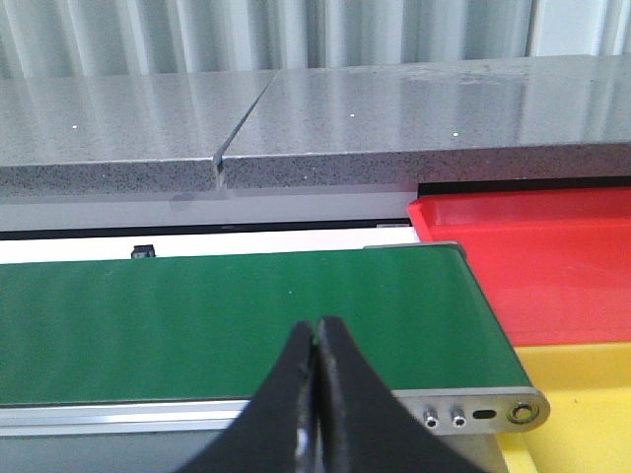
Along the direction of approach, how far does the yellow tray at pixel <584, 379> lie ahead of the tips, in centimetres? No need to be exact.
18 cm
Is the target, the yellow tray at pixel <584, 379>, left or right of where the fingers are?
right
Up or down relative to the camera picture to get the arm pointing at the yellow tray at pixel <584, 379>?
down
